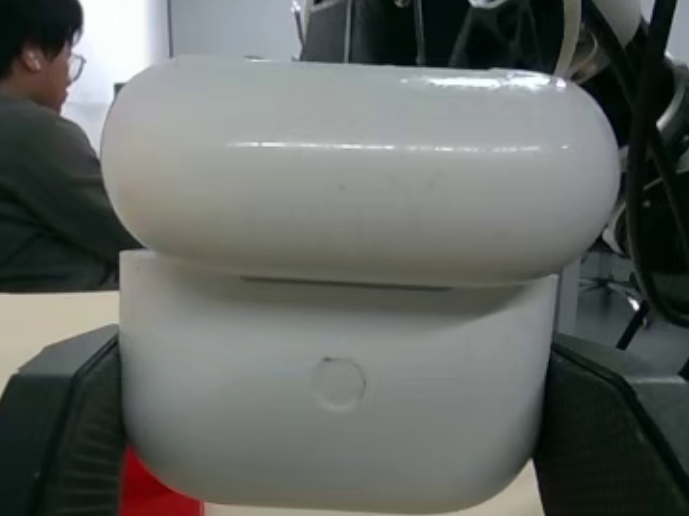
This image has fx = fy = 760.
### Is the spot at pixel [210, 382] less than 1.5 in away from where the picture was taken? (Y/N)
N

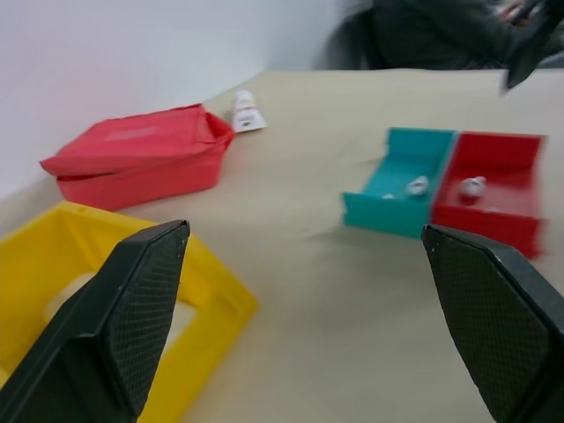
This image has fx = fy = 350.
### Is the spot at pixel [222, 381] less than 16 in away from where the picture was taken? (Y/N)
Y

